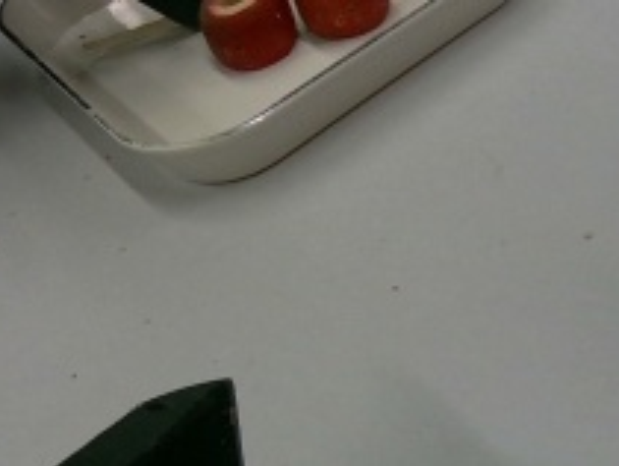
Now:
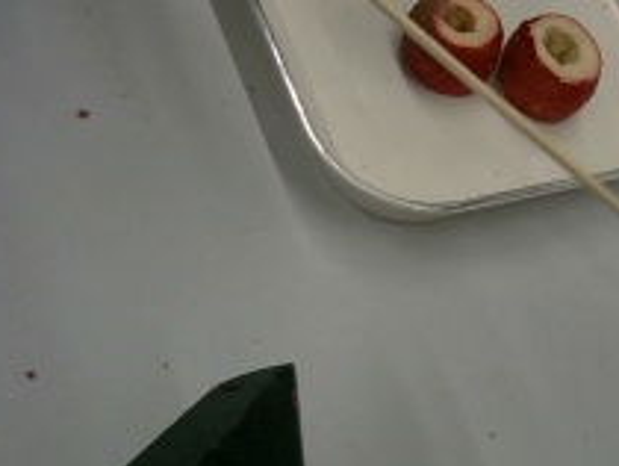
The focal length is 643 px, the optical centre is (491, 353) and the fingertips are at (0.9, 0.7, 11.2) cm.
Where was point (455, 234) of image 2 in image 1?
[311, 156]
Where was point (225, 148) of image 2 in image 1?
[93, 205]
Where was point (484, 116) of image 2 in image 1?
[309, 59]
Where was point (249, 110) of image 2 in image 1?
[110, 173]
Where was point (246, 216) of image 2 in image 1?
[120, 239]
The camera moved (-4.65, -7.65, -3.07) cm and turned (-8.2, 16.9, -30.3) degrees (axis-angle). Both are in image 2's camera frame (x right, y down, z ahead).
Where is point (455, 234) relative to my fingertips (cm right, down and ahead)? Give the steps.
Same point in image 1: (311, 156)
Lens distortion: small
Without the rotation = (311, 156) rotated by (8.2, -16.9, 30.3) degrees = (253, -108)
Parallax in y = -108 - 234 = -342 px
Pixels from centre = -108 - 353 = -461 px
Depth = (focal length * move down - pixels from centre * move ahead) / parallax = (643 * (-7.65) - (-461) * (-3.07)) / (-342) = (-4918.95 - 1415.27) / (-342) = -6334.22 / (-342) = 18.5 cm
Right of the camera = (x - centre x) * depth / focal length = (455 - 491) * 18.5 / 643 = -1.0 cm
Down from the camera = (y - centre y) * depth / focal length = (234 - 353) * 18.5 / 643 = -3.4 cm
Offset = (right, down, depth) - fingertips = (-1.0, -3.4, 18.5) - (0.9, 0.7, 11.2) = (-1.9, -4.1, 7.3) cm
Is that point where the fingertips would close? no
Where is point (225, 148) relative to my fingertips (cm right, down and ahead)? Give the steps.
Same point in image 1: (93, 205)
Lens distortion: small
Without the rotation = (93, 205) rotated by (8.2, -16.9, 30.3) degrees = (-56, -255)
Parallax in y = -255 - 148 = -403 px
Pixels from centre = -255 - 353 = -608 px
Depth = (focal length * move down - pixels from centre * move ahead) / parallax = (643 * (-7.65) - (-608) * (-3.07)) / (-403) = (-4918.95 - 1866.56) / (-403) = -6785.51 / (-403) = 16.8 cm
Right of the camera = (x - centre x) * depth / focal length = (225 - 491) * 16.8 / 643 = -6.9 cm
Down from the camera = (y - centre y) * depth / focal length = (148 - 353) * 16.8 / 643 = -5.4 cm
Offset = (right, down, depth) - fingertips = (-6.9, -5.4, 16.8) - (0.9, 0.7, 11.2) = (-7.8, -6.1, 5.6) cm
Is that point where the fingertips would close? no
